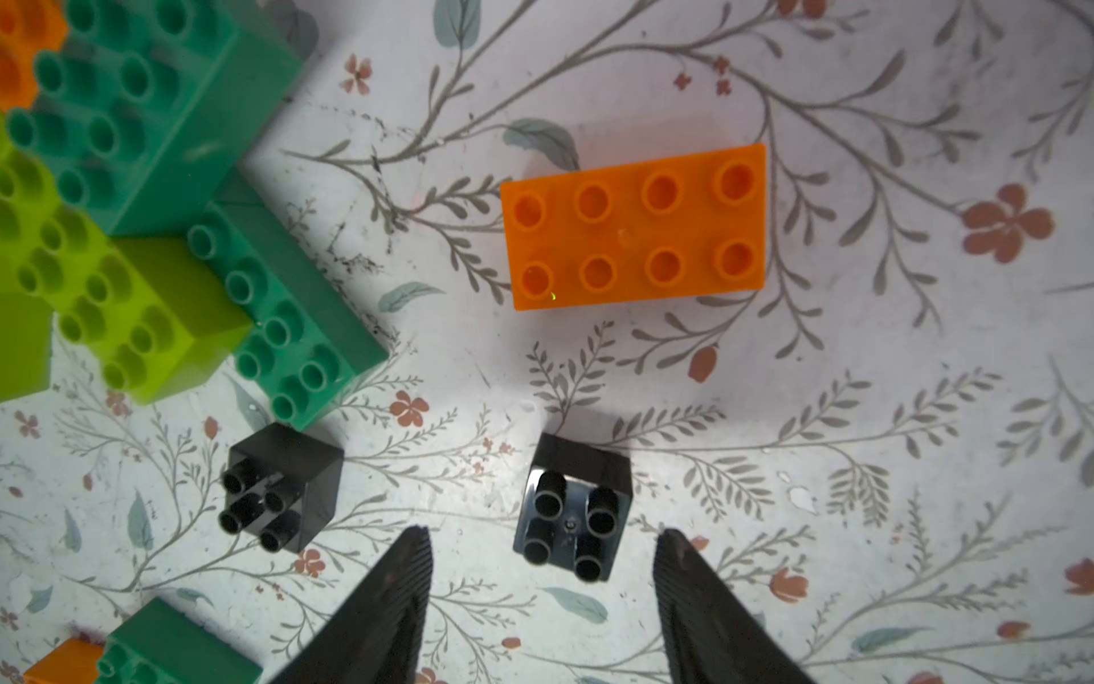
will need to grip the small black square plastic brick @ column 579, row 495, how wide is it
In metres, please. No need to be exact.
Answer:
0.03 metres.
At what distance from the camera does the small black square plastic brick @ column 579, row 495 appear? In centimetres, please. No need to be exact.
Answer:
12 centimetres.
